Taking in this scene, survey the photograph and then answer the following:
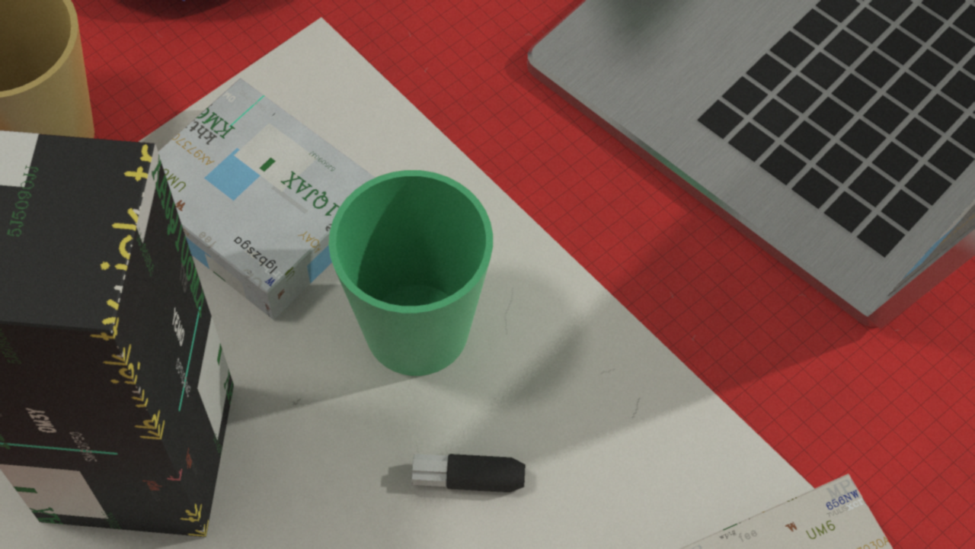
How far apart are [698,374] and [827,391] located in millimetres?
58

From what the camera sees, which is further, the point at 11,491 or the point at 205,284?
the point at 205,284

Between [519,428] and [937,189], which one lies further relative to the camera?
[937,189]

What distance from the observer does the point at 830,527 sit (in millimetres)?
628

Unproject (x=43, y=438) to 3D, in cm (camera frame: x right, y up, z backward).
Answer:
(-16.4, -6.0, -56.7)

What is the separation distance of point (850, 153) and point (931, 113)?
4.8 centimetres

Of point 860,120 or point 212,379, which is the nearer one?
point 212,379

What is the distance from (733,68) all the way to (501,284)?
0.534 ft

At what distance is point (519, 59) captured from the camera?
0.77 meters

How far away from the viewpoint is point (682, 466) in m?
0.67

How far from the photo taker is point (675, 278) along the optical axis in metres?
0.72

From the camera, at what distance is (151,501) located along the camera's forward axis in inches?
24.33

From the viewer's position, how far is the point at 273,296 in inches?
27.04

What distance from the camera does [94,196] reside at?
50.3cm

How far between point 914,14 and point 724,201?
0.496ft

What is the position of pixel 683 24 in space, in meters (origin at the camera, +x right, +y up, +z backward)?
(0.098, 0.125, -0.771)

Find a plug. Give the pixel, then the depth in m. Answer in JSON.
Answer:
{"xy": [468, 472], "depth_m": 0.655}

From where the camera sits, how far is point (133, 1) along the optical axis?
0.79 metres
